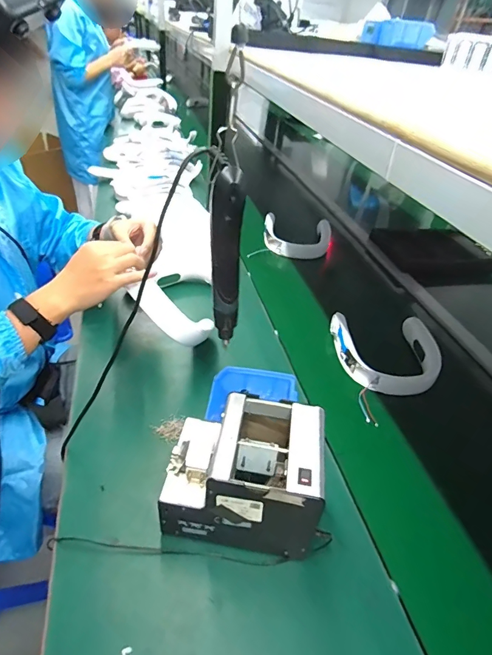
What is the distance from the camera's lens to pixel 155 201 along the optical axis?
125.5 cm

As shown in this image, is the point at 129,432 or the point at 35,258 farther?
the point at 35,258

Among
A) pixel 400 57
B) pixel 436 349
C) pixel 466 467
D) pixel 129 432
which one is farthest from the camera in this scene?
pixel 400 57

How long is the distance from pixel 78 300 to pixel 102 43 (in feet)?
6.930

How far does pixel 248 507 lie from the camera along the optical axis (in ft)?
1.464

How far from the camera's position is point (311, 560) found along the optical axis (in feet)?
1.677

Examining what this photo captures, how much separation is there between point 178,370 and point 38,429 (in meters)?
0.282

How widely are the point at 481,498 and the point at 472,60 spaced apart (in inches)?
48.05

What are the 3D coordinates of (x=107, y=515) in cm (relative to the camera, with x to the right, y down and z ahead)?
(-18.3, 24.9, 53.8)

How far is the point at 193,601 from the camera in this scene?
46.7 cm

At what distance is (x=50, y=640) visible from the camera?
421 mm

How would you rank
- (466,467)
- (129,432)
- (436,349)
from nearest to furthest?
(129,432)
(436,349)
(466,467)

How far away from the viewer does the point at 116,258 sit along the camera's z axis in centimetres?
58.3

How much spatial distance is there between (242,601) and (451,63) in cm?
149.4

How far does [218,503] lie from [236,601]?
0.125 metres

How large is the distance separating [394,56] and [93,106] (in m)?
1.543

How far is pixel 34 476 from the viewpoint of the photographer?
713mm

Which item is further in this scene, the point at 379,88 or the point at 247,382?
the point at 379,88

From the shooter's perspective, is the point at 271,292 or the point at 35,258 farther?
the point at 271,292

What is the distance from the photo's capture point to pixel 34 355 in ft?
2.520

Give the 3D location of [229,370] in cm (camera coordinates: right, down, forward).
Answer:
(-2.7, 7.3, 68.4)

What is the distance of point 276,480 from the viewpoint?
48.6 centimetres

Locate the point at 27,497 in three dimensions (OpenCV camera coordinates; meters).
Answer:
(-0.379, 0.295, 0.705)
